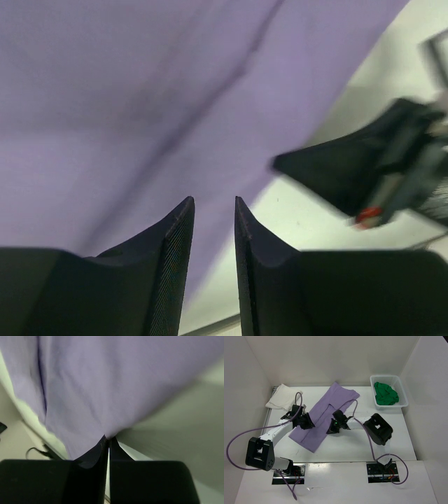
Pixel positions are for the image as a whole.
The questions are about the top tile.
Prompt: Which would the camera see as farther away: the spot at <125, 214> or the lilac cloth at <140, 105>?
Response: the spot at <125, 214>

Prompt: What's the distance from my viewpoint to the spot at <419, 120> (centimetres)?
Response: ~18.9cm

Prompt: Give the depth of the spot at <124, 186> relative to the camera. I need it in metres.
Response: ~0.203m

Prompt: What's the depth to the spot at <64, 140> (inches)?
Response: ~6.7in

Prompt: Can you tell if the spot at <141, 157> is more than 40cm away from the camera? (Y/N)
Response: N

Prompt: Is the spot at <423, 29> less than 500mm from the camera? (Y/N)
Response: Y

